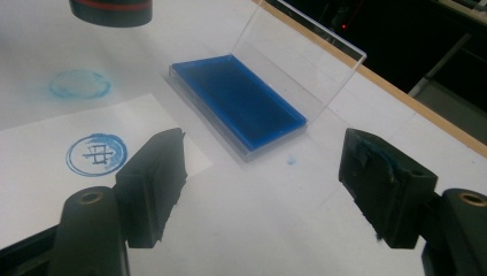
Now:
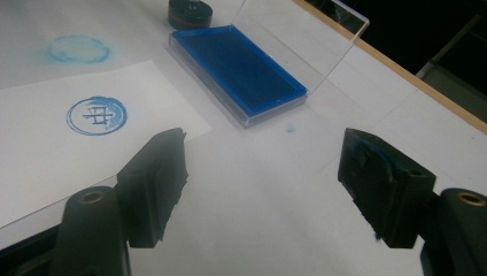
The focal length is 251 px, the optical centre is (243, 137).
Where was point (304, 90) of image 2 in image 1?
[305, 120]
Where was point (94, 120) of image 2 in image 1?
[94, 159]
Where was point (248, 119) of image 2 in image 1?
[249, 152]
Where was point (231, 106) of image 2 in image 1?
[232, 139]
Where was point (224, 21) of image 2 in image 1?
[224, 50]
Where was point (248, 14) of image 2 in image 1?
[247, 44]
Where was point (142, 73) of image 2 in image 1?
[143, 106]
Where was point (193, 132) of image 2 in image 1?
[195, 168]
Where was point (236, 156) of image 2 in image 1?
[237, 193]
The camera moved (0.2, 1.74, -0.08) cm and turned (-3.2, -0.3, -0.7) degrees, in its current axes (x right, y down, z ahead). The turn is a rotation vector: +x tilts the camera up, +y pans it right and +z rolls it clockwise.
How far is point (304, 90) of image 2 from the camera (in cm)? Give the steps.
In image 1: (305, 120)
Lens distortion: small
With the camera's turn undone = (305, 120) rotated by (3.2, 0.3, 0.7) degrees = (307, 107)
Shift in y = 107 - 90 = 17 px
Pixels from centre = 107 - 137 = -30 px
Depth = (focal length · move down - pixels from centre · move ahead) / shift = (251 · 1.74 - (-30) · (-0.08)) / 17 = (436.74 - 2.4) / 17 = 434.34 / 17 = 25.5 cm
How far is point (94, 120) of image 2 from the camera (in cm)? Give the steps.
In image 1: (94, 159)
Lens distortion: small
With the camera's turn undone = (94, 159) rotated by (3.2, 0.3, 0.7) degrees = (96, 143)
Shift in y = 143 - 120 = 23 px
Pixels from centre = 143 - 137 = 6 px
Depth = (focal length · move down - pixels from centre · move ahead) / shift = (251 · 1.74 - 6 · (-0.08)) / 23 = (436.74 - (-0.48)) / 23 = 437.22 / 23 = 19.0 cm
